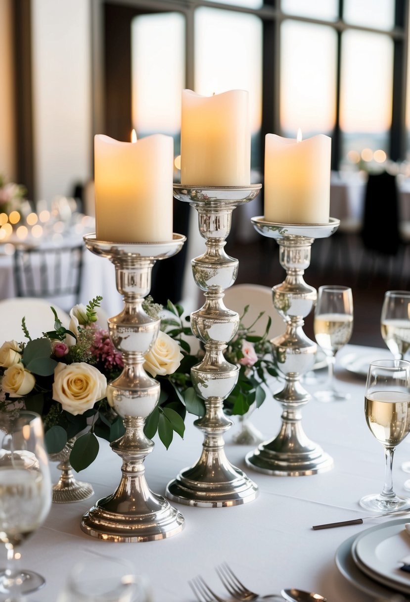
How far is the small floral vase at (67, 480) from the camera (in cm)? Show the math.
Endpoints: (72, 438), (72, 502)
Real size ≈ 9.2 cm
Size in pixels = 502 − 438 = 64 px
Focal length ≈ 750 px
Distance from the camera = focal length × real size / size in pixels = 750 × 9.2 / 64 = 107.8 cm
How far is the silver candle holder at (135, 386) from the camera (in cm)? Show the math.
Endpoints: (133, 243), (131, 543)
Real size ≈ 37.9 cm
Size in pixels = √((133 − 131)² + (543 − 243)²) = 300 px
Distance from the camera = focal length × real size / size in pixels = 750 × 37.9 / 300 = 94.8 cm
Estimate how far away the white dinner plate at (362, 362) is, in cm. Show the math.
Endpoints: (340, 351), (393, 358)
Real size ≈ 12.6 cm
Size in pixels = √((393 − 340)² + (358 − 351)²) = 53 px
Distance from the camera = focal length × real size / size in pixels = 750 × 12.6 / 53 = 178.3 cm
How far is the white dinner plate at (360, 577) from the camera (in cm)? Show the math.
Endpoints: (350, 536), (405, 601)
Real size ≈ 9.3 cm
Size in pixels = √((405 − 350)² + (601 − 536)²) = 85 px
Distance from the camera = focal length × real size / size in pixels = 750 × 9.3 / 85 = 82.1 cm
